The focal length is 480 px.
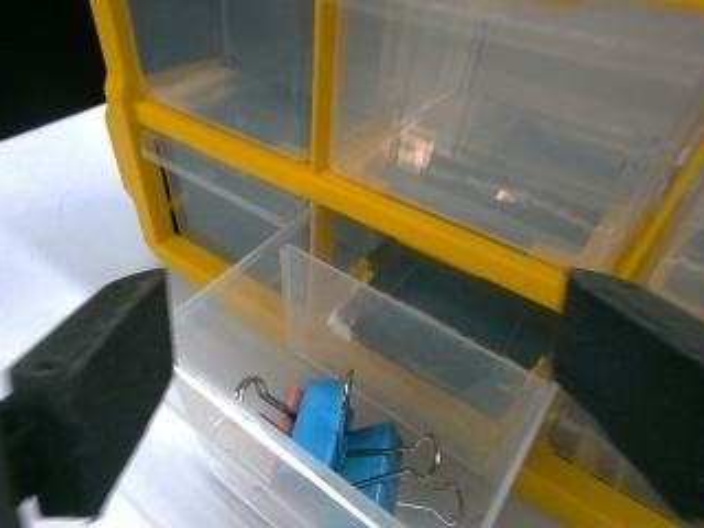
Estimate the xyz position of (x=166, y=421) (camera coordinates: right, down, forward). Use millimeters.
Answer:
(-97, 82, 242)

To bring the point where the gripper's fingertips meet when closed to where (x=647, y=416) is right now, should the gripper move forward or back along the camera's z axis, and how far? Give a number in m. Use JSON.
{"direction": "back", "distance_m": 0.034}

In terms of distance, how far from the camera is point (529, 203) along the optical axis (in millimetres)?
163

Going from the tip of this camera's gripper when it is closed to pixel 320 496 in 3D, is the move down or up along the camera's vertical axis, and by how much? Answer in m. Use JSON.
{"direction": "down", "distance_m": 0.056}

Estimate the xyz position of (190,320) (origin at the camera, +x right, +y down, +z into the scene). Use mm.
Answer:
(-59, 20, 170)

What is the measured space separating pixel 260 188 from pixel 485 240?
4.18 inches

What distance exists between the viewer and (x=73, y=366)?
2.35 inches

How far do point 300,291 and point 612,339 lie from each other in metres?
0.14

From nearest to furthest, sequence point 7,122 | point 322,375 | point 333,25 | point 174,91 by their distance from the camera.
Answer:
point 333,25 < point 174,91 < point 322,375 < point 7,122

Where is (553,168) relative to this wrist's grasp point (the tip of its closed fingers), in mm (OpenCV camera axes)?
(61, -36, 40)

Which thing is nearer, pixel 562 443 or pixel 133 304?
pixel 133 304

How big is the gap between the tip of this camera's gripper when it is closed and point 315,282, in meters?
0.09

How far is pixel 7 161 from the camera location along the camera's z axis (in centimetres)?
41.5

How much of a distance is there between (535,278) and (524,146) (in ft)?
0.15

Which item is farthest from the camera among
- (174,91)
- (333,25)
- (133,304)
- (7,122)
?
(7,122)

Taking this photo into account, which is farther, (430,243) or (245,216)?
(245,216)

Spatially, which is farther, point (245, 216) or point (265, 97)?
point (245, 216)

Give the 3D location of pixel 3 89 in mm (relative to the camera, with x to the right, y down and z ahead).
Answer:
(-410, -206, 532)

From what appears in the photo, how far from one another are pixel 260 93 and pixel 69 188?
0.28m

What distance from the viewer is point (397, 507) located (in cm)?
21.8

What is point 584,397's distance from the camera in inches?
3.68

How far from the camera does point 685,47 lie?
0.12 metres

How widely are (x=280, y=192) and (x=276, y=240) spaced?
3.0 centimetres

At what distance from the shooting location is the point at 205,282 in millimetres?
296

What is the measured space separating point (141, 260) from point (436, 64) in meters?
0.26

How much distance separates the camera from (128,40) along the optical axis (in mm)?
232

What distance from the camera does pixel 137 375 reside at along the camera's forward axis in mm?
76
